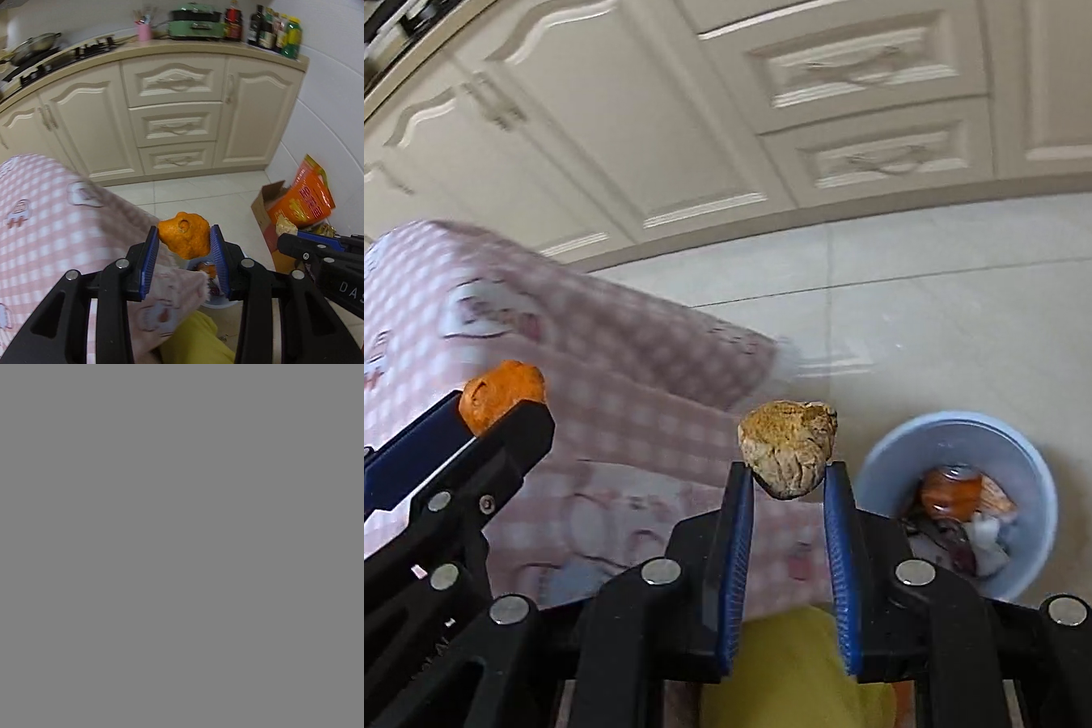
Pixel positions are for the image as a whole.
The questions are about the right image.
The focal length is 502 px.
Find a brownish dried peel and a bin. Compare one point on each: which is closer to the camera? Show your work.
Brownish dried peel: pixel (787, 457), depth ≈ 11.9 cm
Bin: pixel (955, 502), depth ≈ 68.9 cm
Depths: 11.9 < 68.9
Answer: brownish dried peel
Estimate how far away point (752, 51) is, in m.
0.65
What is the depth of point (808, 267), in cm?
104.1
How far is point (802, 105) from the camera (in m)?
0.75
